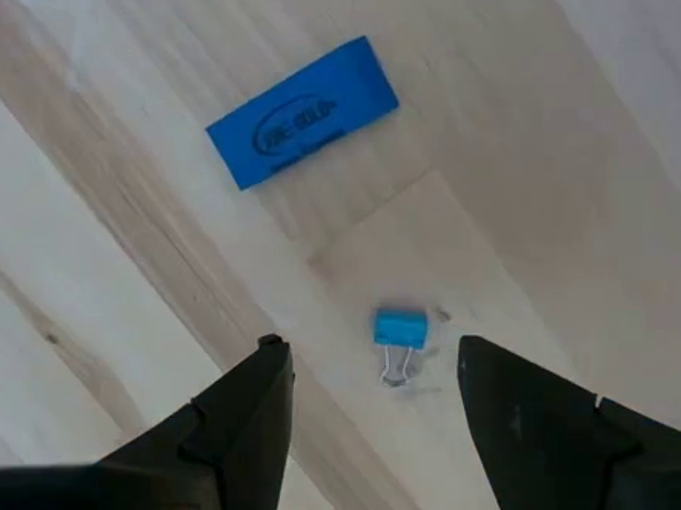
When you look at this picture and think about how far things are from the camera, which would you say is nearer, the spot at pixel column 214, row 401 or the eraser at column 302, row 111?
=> the spot at pixel column 214, row 401
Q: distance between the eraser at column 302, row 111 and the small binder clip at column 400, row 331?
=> about 6.9 cm
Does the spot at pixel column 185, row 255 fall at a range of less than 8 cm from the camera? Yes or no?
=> no
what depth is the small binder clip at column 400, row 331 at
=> about 14.8 cm
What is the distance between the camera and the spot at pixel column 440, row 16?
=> about 13.0 cm
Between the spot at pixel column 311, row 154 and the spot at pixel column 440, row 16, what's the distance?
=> about 4.9 cm
